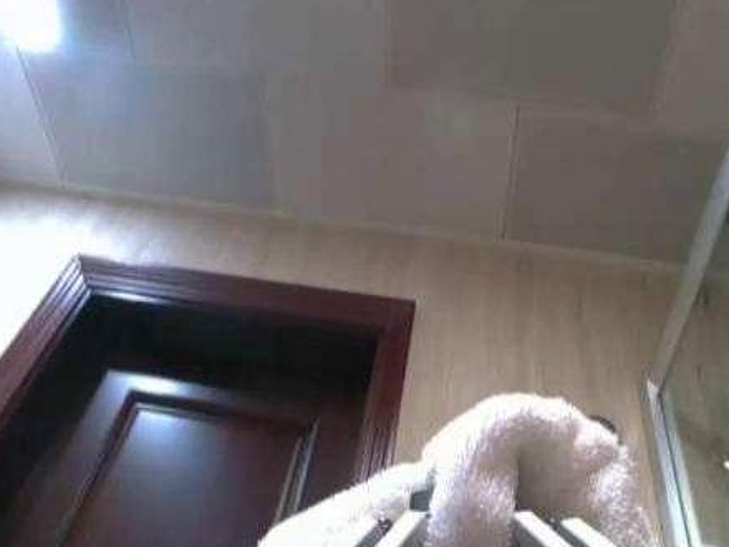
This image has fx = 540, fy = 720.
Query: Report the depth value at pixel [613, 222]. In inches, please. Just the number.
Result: 48.5
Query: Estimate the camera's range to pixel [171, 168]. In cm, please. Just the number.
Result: 144.5
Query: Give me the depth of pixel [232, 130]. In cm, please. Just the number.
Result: 135.7
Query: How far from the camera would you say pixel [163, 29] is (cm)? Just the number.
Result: 127.4
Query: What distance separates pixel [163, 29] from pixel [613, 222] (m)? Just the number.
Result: 1.063
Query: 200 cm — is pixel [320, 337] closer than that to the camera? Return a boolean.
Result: true
